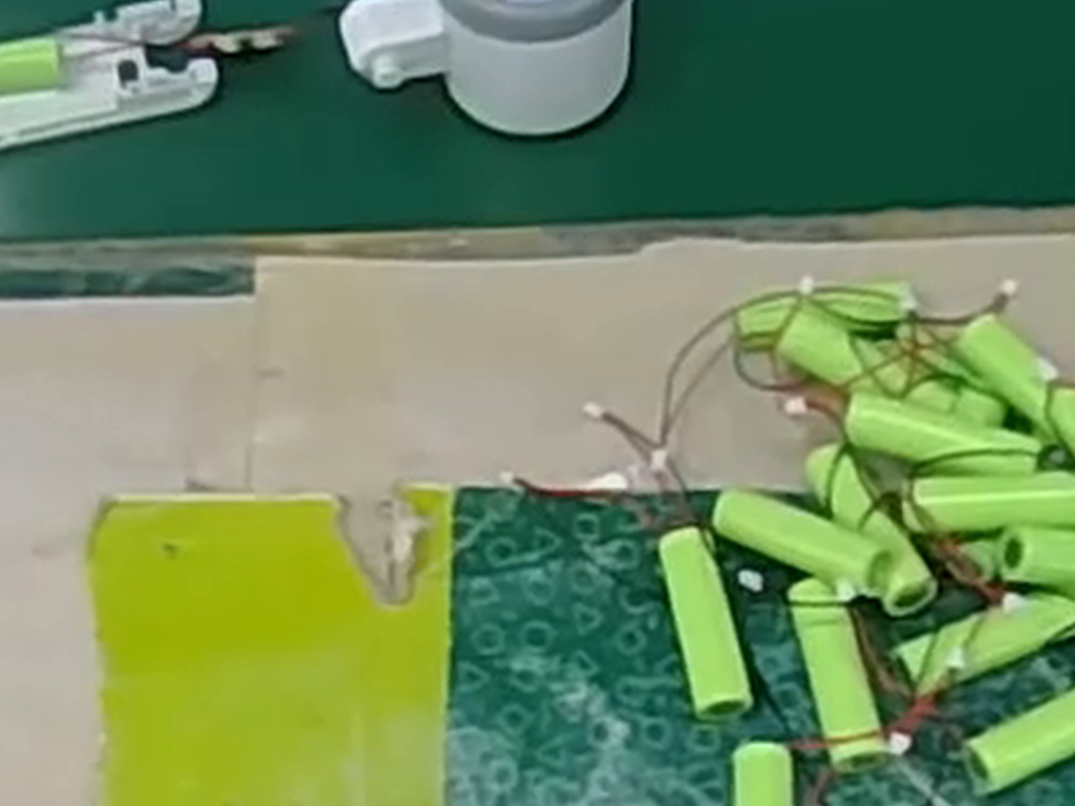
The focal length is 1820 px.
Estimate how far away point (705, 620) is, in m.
0.455
